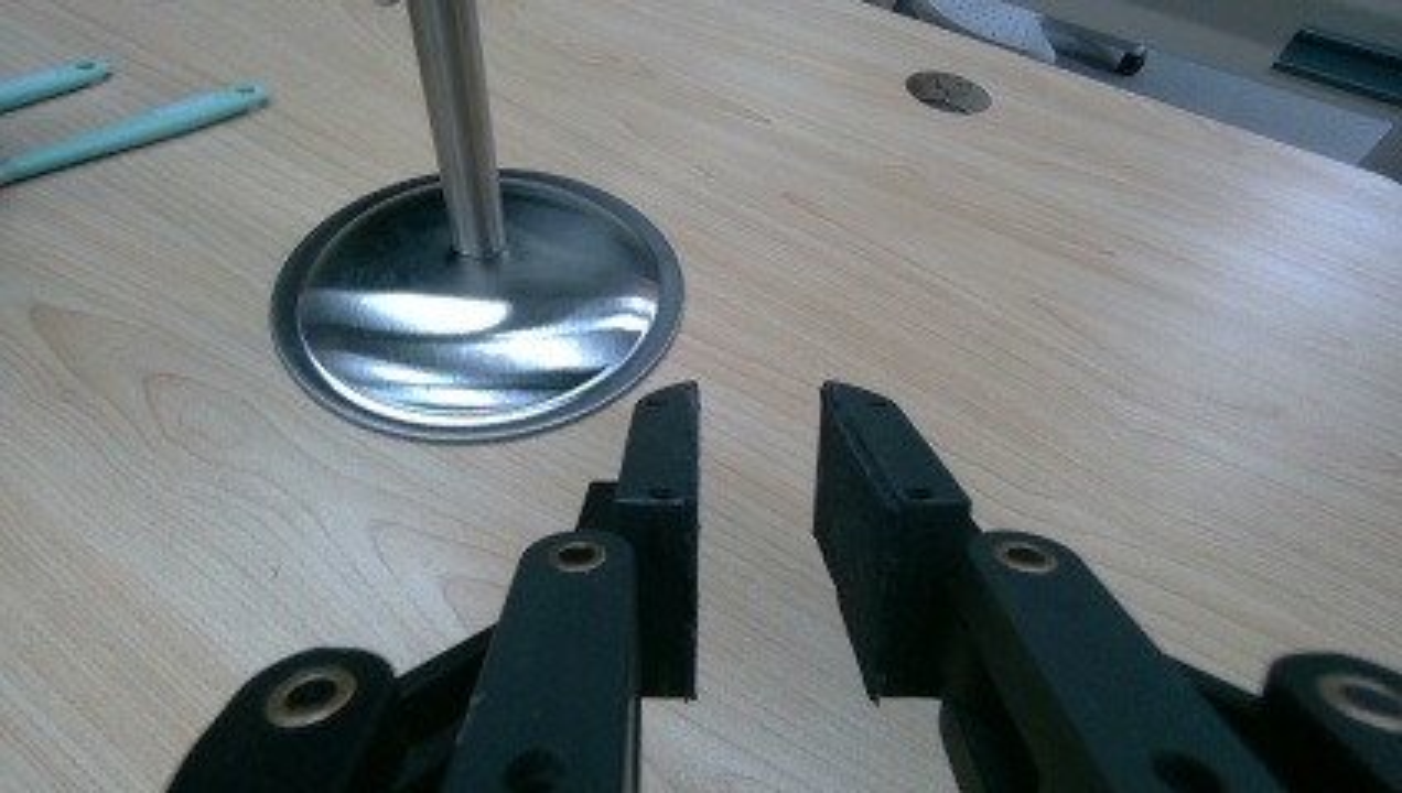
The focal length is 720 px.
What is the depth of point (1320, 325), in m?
0.304
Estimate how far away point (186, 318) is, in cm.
24.5
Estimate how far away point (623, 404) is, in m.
0.240
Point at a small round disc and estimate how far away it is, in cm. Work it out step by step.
Position in the image: (454, 348)
Opposite edges: (272, 317), (678, 298)
Apparent size = √((678 - 272)² + (317 - 298)²) = 406 px
Actual size ≈ 14.1 cm
Depth = focal length × actual size / apparent size = 720 × 14.1 / 406 = 25.0 cm
